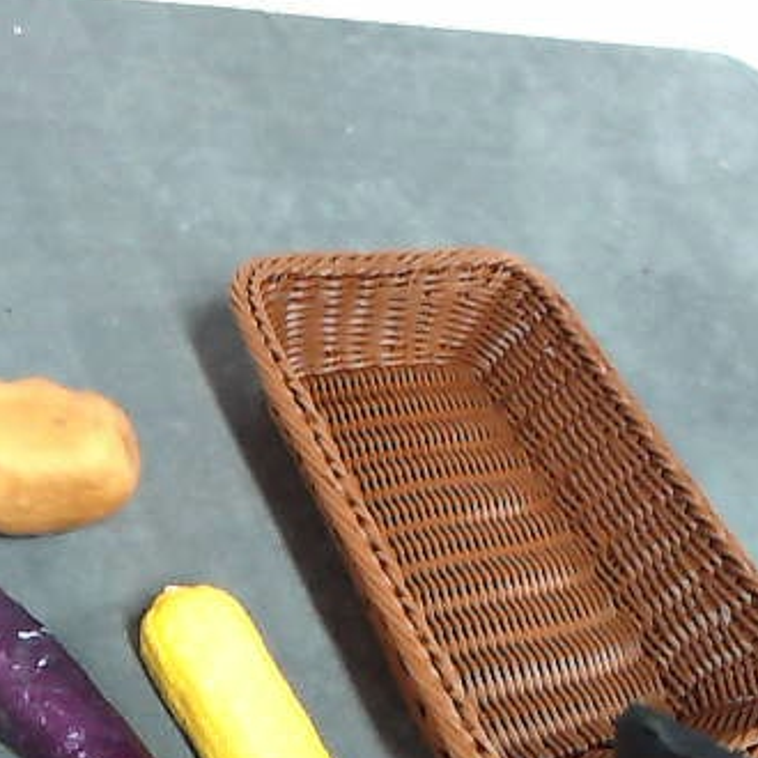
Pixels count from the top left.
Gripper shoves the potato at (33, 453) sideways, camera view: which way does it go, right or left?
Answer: Left
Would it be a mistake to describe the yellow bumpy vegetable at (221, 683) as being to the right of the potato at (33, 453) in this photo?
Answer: No
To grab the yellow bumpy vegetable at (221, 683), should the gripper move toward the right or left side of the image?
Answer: Left
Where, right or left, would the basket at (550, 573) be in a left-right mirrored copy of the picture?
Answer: Left
